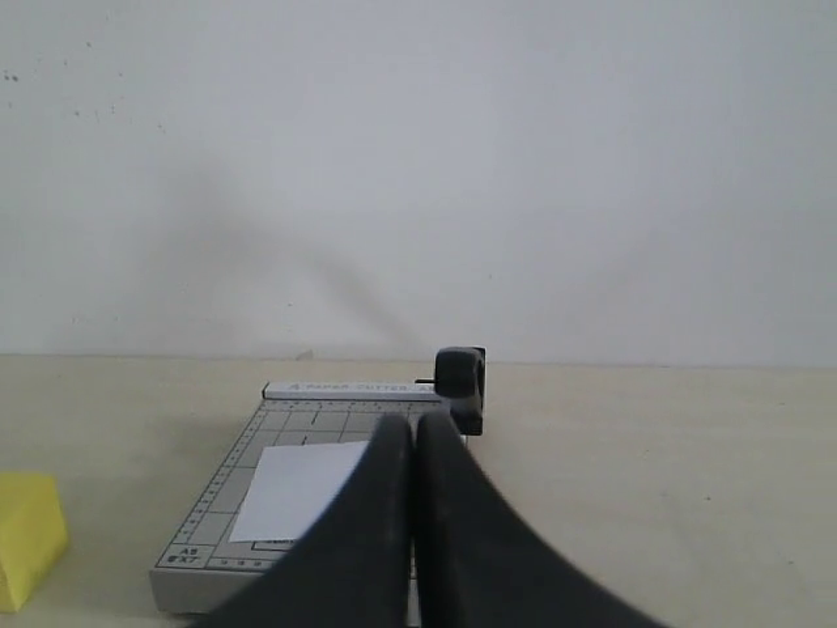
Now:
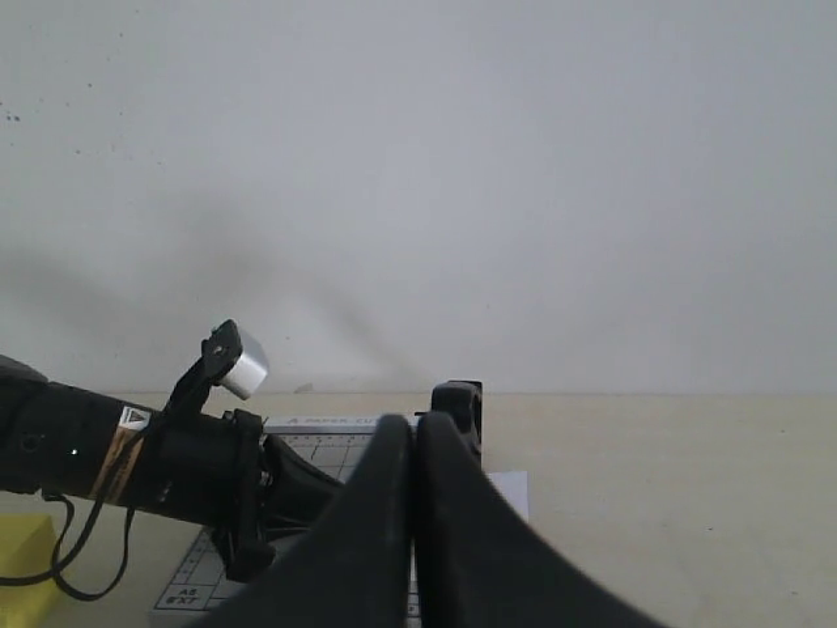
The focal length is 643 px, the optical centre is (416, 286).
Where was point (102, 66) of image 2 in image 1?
[101, 23]
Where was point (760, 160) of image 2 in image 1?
[771, 130]
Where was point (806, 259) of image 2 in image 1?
[813, 232]
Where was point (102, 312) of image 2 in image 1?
[103, 275]
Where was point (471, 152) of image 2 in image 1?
[477, 118]
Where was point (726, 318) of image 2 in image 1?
[730, 290]
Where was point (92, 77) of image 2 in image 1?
[91, 35]
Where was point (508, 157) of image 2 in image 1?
[514, 123]
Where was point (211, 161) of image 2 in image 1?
[212, 123]
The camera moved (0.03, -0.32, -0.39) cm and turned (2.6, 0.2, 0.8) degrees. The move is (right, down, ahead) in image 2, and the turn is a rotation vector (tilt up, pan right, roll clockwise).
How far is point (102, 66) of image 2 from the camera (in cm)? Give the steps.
Match in image 1: (101, 23)
Lens distortion: small
Corrected for the turn = (101, 23) rotated by (-2.6, -0.2, -0.8) degrees = (100, 60)
Disparity in y = 60 - 66 = -6 px, too small to triangulate
Depth ≈ 63.5 cm
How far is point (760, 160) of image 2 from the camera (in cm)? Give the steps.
Match in image 1: (771, 130)
Lens distortion: small
Corrected for the turn = (771, 130) rotated by (-2.6, -0.2, -0.8) degrees = (763, 156)
Disparity in y = 156 - 160 = -4 px, too small to triangulate
Depth ≈ 60.7 cm
